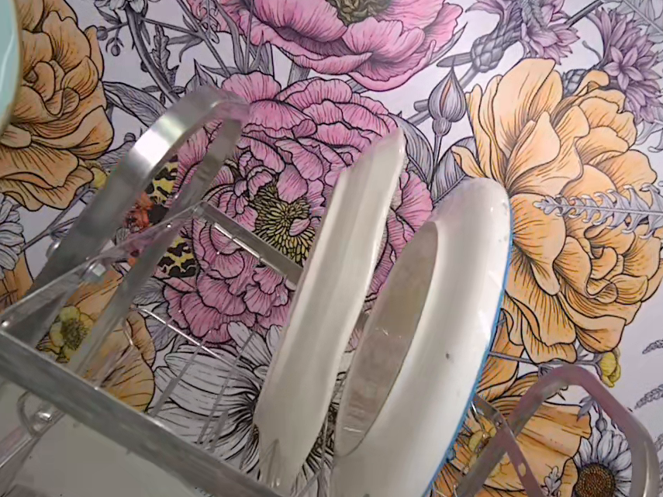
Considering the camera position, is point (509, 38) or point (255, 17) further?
point (255, 17)

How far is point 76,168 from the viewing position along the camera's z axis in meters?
0.732

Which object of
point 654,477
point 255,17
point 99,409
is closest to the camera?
point 99,409

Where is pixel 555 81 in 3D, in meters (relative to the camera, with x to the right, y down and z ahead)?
(0.281, -0.195, 0.607)

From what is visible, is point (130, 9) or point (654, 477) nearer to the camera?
point (654, 477)

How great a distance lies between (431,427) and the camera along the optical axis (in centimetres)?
21.0

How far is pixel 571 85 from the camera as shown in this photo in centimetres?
60.3

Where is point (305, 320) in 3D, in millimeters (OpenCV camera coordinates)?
(-8, 29, 234)

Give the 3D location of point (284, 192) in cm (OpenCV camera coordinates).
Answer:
(-5.0, -6.5, 68.1)

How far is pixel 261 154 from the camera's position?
2.245 feet

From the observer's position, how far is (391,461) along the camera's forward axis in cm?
22.7

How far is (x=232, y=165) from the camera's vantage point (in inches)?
27.24

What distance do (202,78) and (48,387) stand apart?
1.849ft

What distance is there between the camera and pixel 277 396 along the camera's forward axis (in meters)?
0.242

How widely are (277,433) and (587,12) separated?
1.986 ft

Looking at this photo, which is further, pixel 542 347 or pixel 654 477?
pixel 542 347

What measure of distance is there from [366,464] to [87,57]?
645 millimetres

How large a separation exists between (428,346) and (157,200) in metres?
0.557

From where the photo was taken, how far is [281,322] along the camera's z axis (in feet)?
2.266

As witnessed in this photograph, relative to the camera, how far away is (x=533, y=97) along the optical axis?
61.3 cm

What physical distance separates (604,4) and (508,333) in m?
0.409

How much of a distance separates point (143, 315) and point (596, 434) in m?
0.592

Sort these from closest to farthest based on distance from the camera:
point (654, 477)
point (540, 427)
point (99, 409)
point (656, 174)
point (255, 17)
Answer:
point (99, 409) → point (654, 477) → point (656, 174) → point (540, 427) → point (255, 17)
